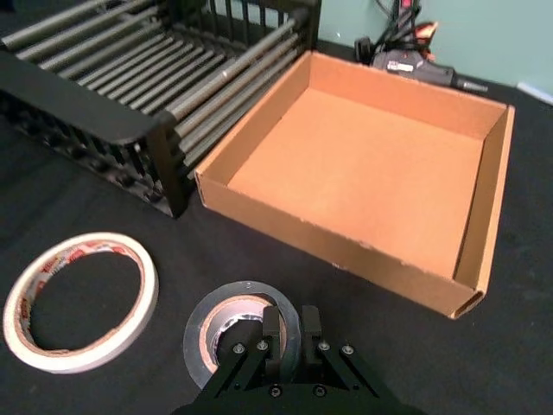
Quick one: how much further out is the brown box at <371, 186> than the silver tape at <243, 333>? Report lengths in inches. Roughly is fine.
3
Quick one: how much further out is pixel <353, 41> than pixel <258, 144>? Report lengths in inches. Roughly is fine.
5
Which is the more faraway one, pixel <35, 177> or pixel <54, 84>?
pixel <35, 177>
